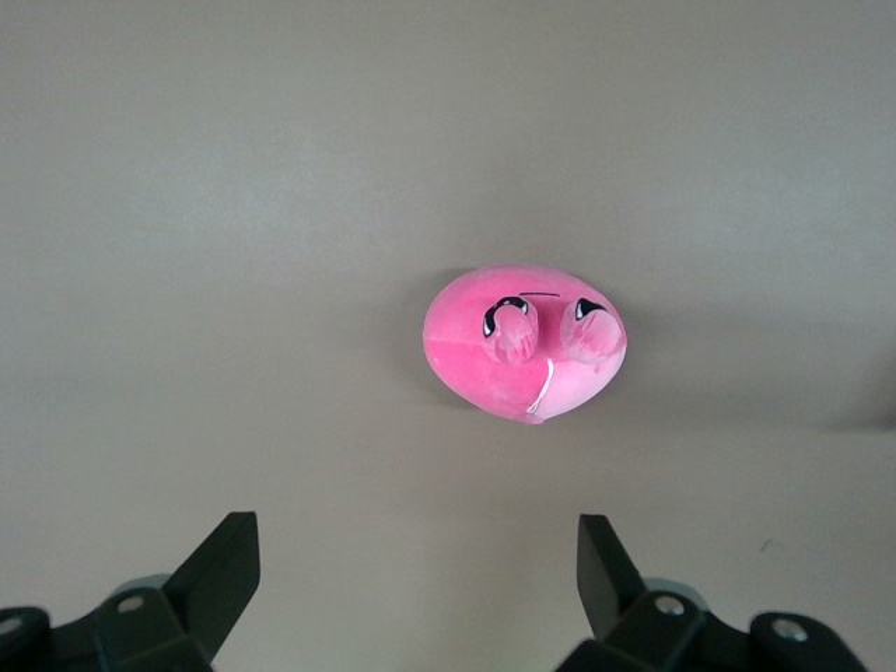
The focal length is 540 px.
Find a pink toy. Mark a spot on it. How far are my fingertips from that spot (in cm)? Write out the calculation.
Where the fingertips would meet: pixel (418, 547), depth ≈ 16.4 cm
Pink toy: pixel (527, 342), depth ≈ 40.9 cm
Forward = object depth − fingertip depth = 40.9 − 16.4 = 24.5 cm
Right of the fingertips ≈ 6.7 cm
Down from the fingertips ≈ -6.2 cm
Total distance = √(forward² + right² + down²) = √(24.5² + 6.7² + (-6.2)²) = 26.1 cm
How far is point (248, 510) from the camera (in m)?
0.64
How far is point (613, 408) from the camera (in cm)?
61.0
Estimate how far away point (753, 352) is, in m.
0.60
